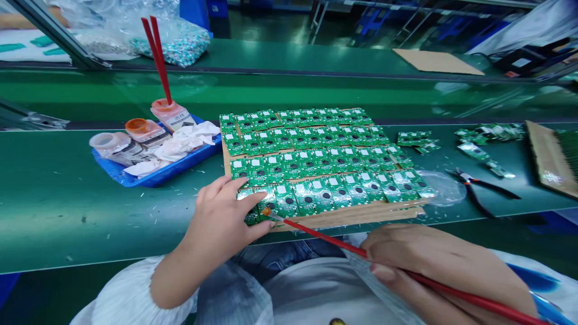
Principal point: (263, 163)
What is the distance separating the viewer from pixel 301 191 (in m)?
0.234

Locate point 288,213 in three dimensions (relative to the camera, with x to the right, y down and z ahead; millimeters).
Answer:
(38, 101, 215)

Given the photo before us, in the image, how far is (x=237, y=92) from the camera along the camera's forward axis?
2.766 ft

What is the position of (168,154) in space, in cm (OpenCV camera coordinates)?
(-17.0, -1.9, 25.4)

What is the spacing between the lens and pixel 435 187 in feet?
1.103

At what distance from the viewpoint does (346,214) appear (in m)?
0.243

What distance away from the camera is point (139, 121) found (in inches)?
10.43

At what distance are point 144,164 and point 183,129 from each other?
11.8 cm

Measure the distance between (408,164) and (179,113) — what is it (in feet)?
1.513

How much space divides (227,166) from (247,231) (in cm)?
13.5

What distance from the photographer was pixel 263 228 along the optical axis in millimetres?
187

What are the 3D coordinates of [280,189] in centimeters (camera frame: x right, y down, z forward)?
(2.8, 5.7, 23.3)

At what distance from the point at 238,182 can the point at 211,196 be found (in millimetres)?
44

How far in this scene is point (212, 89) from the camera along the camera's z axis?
30.28 inches

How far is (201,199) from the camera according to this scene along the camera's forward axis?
19.0cm

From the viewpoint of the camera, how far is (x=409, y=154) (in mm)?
409
